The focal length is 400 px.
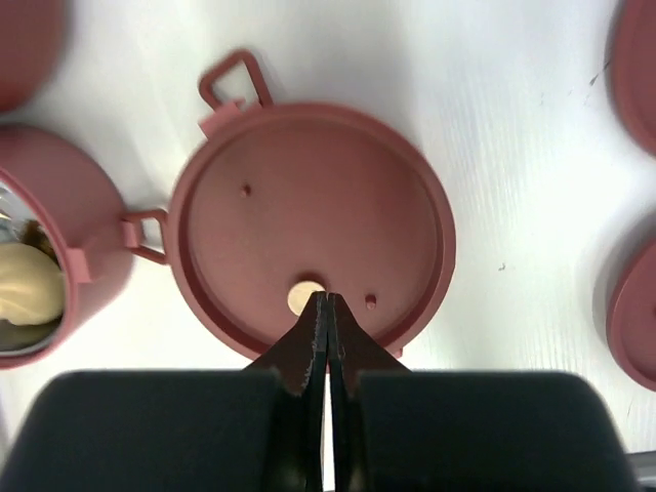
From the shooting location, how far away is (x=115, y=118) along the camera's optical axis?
250 mm

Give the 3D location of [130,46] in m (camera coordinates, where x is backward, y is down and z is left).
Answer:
(-0.234, -0.120, 0.119)

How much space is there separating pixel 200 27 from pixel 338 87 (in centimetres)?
8.6

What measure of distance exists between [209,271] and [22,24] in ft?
0.493

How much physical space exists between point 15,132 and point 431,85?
9.68 inches

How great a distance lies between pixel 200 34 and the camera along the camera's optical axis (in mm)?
229

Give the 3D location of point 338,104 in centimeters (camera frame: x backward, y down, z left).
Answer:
(-23.8, -8.7, -0.4)

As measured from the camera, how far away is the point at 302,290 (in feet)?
0.690

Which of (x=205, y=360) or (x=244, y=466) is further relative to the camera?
(x=205, y=360)

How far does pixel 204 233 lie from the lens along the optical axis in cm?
20.5

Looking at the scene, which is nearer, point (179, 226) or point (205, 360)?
point (179, 226)

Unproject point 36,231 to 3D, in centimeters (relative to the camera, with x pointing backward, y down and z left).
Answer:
(-27.0, -1.3, 20.1)

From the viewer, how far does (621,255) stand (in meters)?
0.261

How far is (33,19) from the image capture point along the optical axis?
200mm

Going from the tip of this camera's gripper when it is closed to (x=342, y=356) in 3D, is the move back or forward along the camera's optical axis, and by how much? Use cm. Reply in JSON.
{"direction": "back", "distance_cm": 6.2}

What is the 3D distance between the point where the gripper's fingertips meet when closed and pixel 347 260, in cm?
5.8

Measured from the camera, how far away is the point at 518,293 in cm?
27.6

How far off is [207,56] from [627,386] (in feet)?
1.216

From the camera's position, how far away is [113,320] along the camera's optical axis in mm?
306

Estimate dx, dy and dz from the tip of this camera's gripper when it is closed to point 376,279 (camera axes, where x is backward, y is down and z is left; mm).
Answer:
(-58, -5, -25)

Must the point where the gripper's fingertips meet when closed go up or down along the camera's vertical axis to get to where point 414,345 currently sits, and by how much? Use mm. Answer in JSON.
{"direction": "down", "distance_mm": 52}

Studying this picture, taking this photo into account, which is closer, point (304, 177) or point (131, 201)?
point (304, 177)

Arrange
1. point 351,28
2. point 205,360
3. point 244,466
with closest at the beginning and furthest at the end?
point 244,466
point 351,28
point 205,360

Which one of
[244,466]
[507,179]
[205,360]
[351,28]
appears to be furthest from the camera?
[205,360]

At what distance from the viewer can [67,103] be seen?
0.814 feet

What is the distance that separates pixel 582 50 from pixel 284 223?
19.0cm

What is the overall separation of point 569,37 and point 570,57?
0.035 feet
